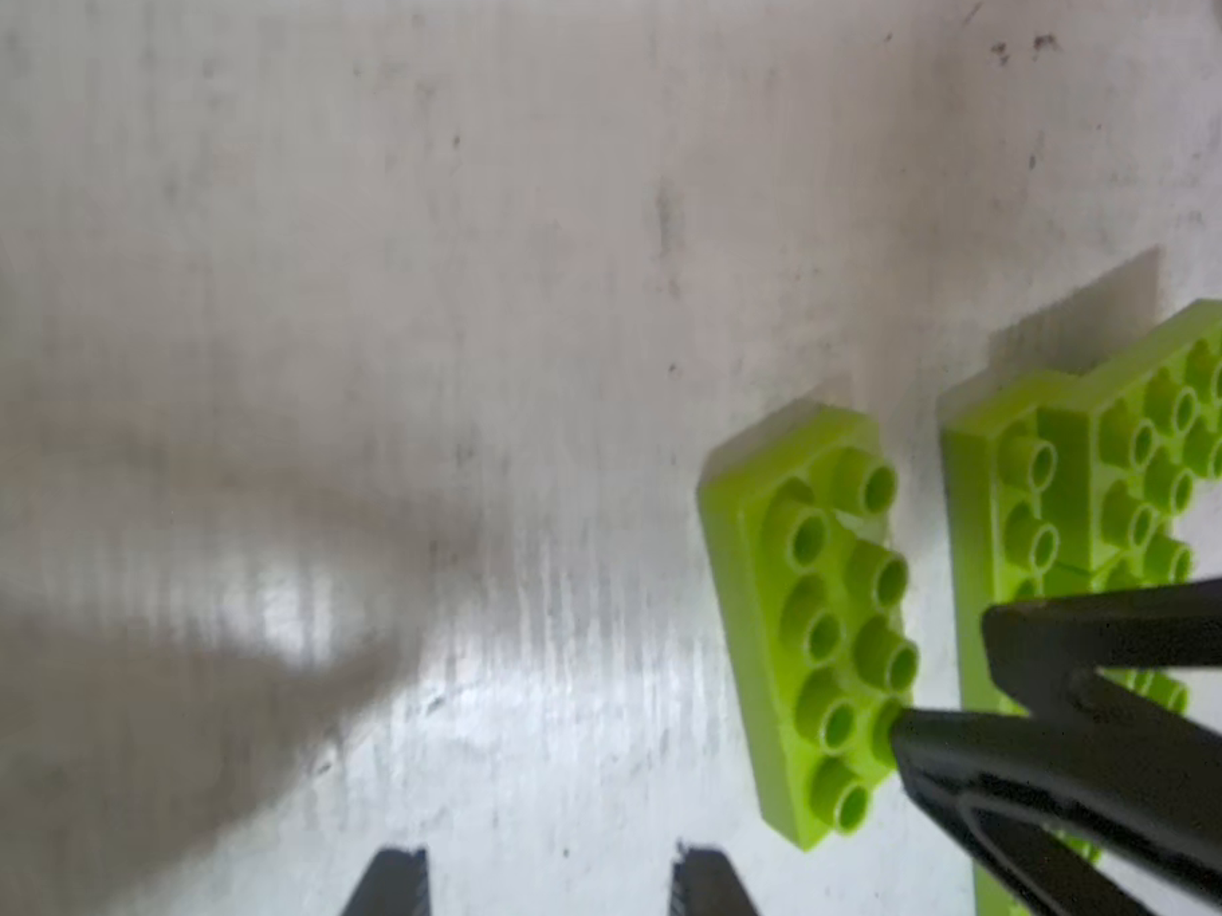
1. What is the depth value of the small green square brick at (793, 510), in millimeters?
132 mm
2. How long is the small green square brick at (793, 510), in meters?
0.063 m
